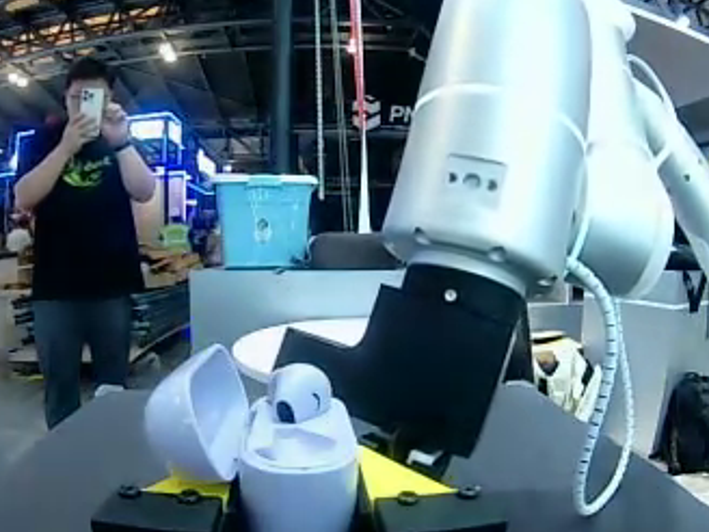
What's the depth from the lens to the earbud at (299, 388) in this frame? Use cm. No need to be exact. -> About 10 cm.
